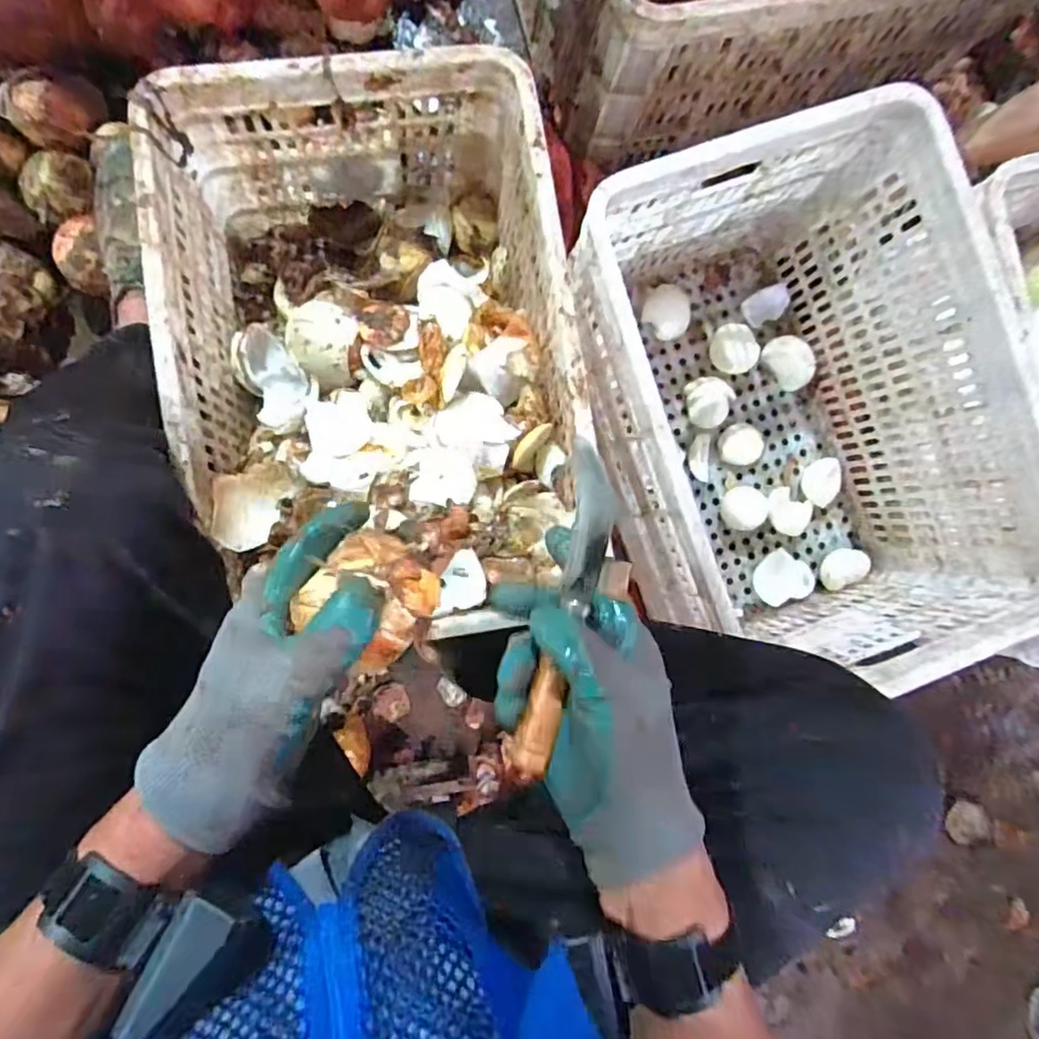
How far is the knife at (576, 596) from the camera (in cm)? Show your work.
Edges: (596, 448), (520, 783)
Real size across the view ≈ 21.6 cm
Size in the image = √((596 − 520)² + (783 − 448)²) = 344 px
Focal length ≈ 620 px
Depth = focal length × real size ÷ size in the image = 620 × 21.6 ÷ 344 = 38.9 cm
